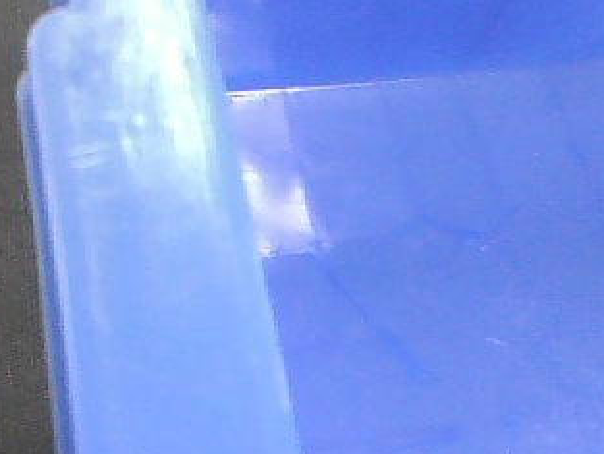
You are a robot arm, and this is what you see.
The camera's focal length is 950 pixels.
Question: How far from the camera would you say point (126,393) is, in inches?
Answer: 3.7 in

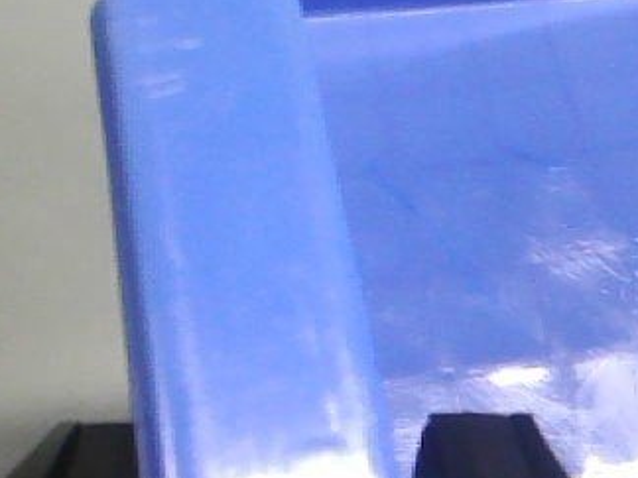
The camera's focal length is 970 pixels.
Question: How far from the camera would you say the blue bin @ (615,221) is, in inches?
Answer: 11.8 in

